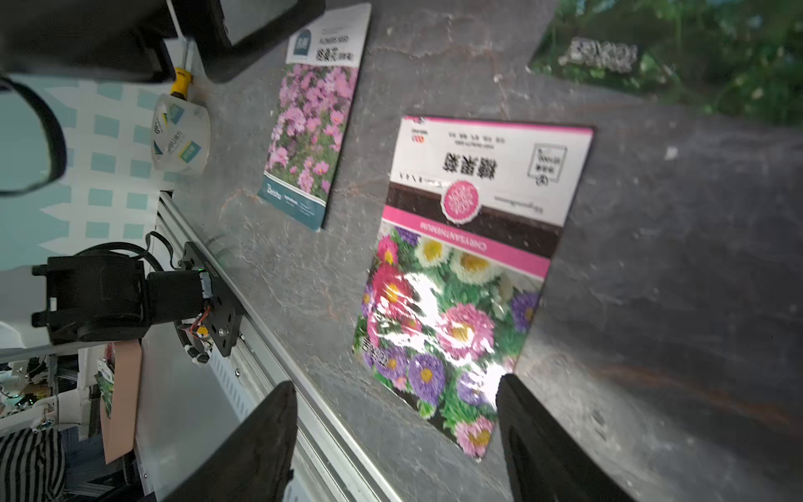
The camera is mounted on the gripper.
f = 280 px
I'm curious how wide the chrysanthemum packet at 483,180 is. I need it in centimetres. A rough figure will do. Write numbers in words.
eleven centimetres

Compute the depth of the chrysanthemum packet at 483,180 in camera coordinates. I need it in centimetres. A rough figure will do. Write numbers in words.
sixteen centimetres

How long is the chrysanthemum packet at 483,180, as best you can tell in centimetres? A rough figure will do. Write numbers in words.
seventeen centimetres

